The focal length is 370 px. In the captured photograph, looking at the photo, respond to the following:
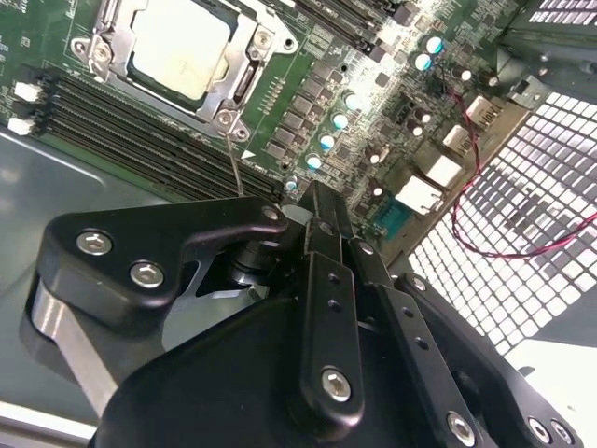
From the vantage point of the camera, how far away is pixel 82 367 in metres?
0.068

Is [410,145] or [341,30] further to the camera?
[410,145]

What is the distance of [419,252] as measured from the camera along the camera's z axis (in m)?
0.214

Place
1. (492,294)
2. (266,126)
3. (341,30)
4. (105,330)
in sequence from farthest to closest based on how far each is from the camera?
(266,126)
(341,30)
(492,294)
(105,330)

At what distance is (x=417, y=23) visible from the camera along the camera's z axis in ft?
0.629

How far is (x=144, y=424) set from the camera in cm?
5.1

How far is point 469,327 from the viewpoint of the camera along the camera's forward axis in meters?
0.104

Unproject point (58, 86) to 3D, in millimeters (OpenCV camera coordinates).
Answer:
(-131, -74, 199)

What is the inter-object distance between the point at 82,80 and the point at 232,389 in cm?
20.7

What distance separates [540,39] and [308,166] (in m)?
0.132

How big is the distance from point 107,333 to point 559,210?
160 millimetres

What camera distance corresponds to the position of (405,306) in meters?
0.094

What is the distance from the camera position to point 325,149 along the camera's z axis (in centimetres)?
22.6

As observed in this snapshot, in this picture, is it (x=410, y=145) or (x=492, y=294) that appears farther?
(x=410, y=145)

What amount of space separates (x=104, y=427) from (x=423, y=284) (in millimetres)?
95

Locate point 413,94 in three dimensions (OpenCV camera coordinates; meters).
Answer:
(0.067, -0.073, 0.210)

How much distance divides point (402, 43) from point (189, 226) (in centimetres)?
16.6

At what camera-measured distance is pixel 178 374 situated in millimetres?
60

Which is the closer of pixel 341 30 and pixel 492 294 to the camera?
pixel 492 294

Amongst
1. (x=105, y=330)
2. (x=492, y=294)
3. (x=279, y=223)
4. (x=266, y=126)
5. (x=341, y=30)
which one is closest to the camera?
(x=105, y=330)

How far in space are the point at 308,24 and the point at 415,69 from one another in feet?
0.210

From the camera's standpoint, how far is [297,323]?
7.8 cm

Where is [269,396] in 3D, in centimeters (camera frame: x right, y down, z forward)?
(-0.5, 3.0, 6.4)
